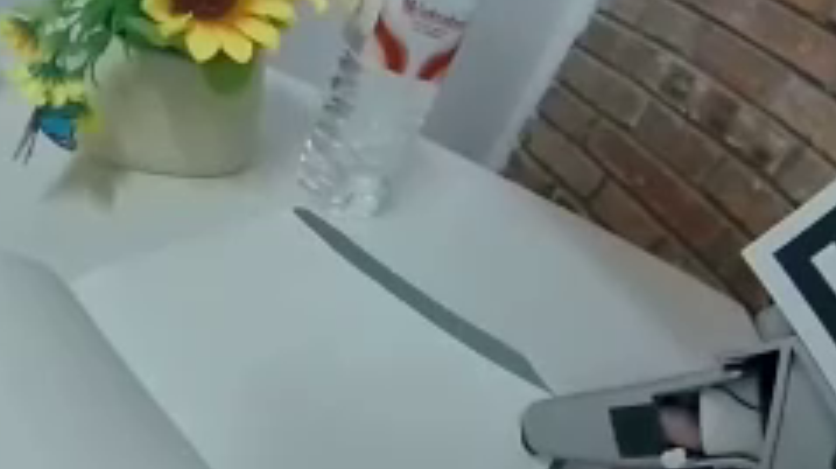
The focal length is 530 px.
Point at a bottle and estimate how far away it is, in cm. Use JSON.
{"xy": [404, 36], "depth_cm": 27.2}
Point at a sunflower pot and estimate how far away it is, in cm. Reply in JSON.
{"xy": [176, 117], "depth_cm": 28.8}
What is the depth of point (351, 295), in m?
0.29
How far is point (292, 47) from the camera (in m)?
0.68
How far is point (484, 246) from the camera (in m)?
0.40
